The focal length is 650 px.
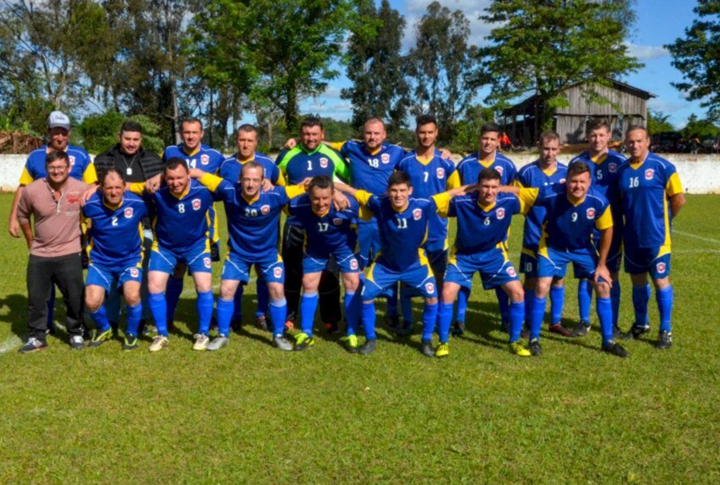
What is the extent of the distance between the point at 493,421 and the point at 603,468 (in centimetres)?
73

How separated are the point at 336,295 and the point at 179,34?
39.8 metres

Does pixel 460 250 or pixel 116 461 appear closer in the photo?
pixel 116 461

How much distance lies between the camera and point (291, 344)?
5.50m

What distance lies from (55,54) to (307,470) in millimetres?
41683

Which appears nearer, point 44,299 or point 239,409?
point 239,409

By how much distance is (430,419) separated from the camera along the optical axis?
4.00m

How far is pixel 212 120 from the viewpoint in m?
47.2

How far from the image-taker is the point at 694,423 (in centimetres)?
399

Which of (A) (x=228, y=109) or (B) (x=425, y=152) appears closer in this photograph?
(B) (x=425, y=152)

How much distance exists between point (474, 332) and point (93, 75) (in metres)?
39.6

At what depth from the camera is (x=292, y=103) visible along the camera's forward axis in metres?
35.2

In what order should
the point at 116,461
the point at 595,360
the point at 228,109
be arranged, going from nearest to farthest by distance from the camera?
1. the point at 116,461
2. the point at 595,360
3. the point at 228,109

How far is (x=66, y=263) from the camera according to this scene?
540 centimetres

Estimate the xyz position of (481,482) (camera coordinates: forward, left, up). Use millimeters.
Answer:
(3290, -619, -1220)

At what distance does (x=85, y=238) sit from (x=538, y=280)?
4006 millimetres

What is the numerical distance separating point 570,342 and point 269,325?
2.75 m

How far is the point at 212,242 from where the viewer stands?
571 centimetres

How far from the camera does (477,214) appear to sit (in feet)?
17.6

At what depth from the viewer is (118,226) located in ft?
17.8

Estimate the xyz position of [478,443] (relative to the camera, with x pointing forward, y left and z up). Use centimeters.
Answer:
(370, -68, -115)

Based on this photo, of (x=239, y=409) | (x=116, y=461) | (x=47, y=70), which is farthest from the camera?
(x=47, y=70)

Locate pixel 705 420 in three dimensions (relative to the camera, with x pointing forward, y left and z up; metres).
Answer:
(4.02, -2.14, -1.11)
